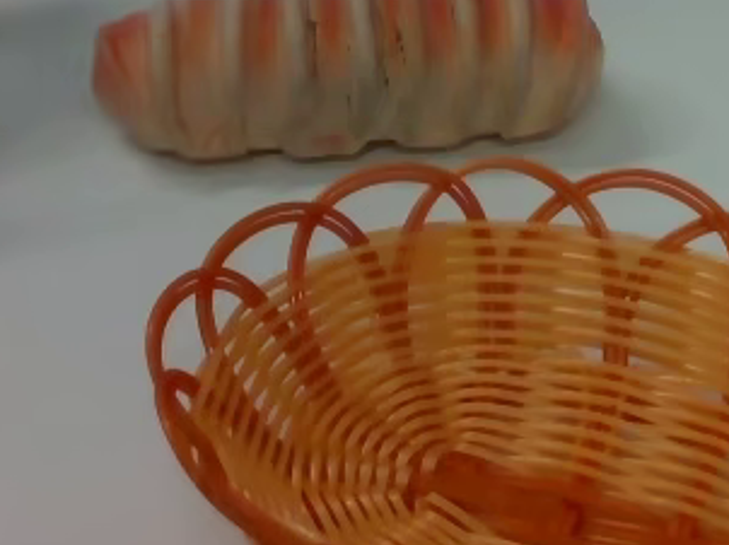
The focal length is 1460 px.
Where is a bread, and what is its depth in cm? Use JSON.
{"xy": [353, 61], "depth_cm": 40.6}
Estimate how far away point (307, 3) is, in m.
0.421
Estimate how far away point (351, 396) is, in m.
0.302
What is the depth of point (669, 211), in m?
0.393
